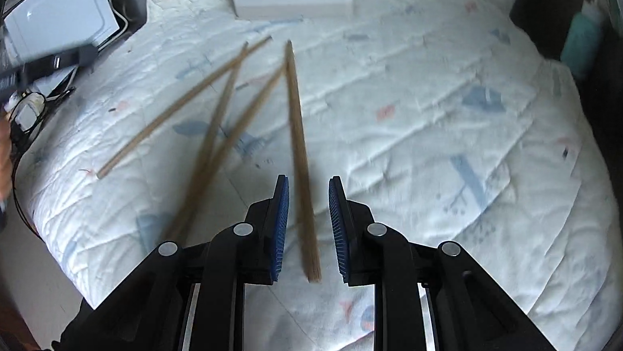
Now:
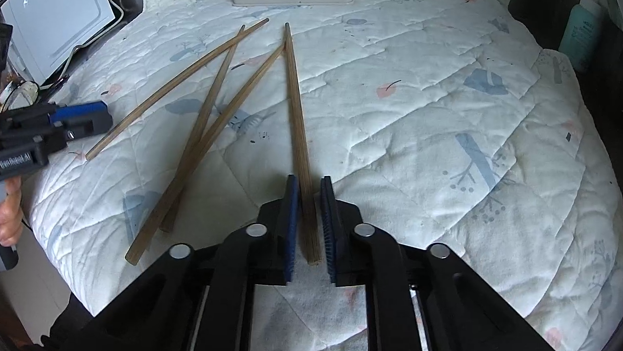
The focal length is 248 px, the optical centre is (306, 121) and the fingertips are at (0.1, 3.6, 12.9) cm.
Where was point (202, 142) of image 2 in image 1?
[210, 164]
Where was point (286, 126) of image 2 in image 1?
[289, 150]
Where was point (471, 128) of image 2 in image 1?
[466, 149]
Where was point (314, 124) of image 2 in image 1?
[316, 149]
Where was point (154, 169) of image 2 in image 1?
[165, 190]
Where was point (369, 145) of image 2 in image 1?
[367, 170]
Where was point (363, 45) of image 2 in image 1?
[364, 63]
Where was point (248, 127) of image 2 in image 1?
[254, 151]
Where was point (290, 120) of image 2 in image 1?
[293, 144]
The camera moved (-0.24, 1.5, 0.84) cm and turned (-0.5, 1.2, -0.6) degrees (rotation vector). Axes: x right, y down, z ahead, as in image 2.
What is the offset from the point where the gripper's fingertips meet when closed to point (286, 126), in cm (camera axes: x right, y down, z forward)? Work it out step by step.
In image 1: (289, 150)
Lens distortion: small
Corrected for the turn = (289, 150) rotated by (0.5, -1.2, 0.6) degrees = (284, 148)
Shift in y = 148 − 126 = 22 px
Pixels from centre = 148 − 121 = 27 px
Depth = (focal length × move down − pixels from centre × move ahead) ÷ shift = (248 × 1.5 − 27 × 0.84) ÷ 22 = (372 − 22.68) ÷ 22 = 349.32 ÷ 22 = 15.9 cm
Right of the camera = (x − centre x) × depth ÷ focal length = (286 − 306) × 15.9 ÷ 248 = -1.3 cm
Down from the camera = (y − centre y) × depth ÷ focal length = (126 − 121) × 15.9 ÷ 248 = 0.3 cm
From the fingertips = (right, down, depth) − fingertips = (-1.3, 0.3, 15.9) − (0.1, 3.6, 12.9) = (-1.4, -3.3, 3.0) cm
Would the fingertips close on that exact spot? no
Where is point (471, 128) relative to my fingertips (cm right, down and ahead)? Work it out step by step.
In image 1: (466, 149)
Lens distortion: too large to triangulate
Depth ≈ 14.1 cm
Right of the camera ≈ 11.2 cm
Down from the camera ≈ 0.5 cm
From the fingertips = (right, down, depth) − fingertips = (11.2, 0.5, 14.1) − (0.1, 3.6, 12.9) = (11.1, -3.1, 1.2) cm
Would the fingertips close on that exact spot? no
